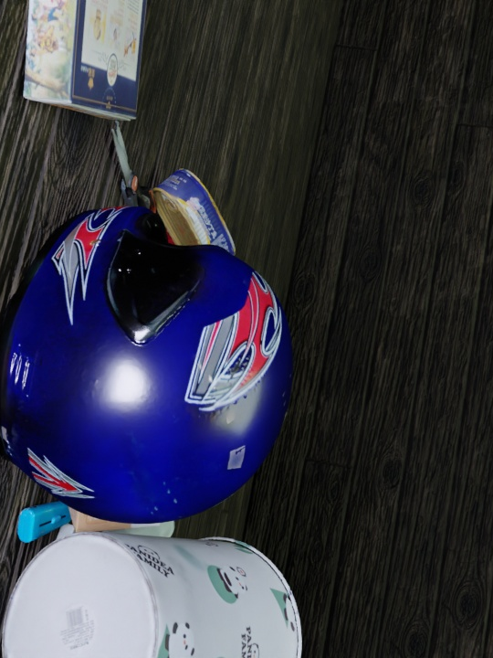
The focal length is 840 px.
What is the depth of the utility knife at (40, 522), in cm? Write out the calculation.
Edge pixels: (16, 532), (68, 507)
True span across the view ≈ 6.1 cm
Span in the image = √((68 - 16)² + (532 - 507)²) = 58 px
Distance = focal length · true span / span in the image = 840 · 6.1 / 58 = 88.3 cm
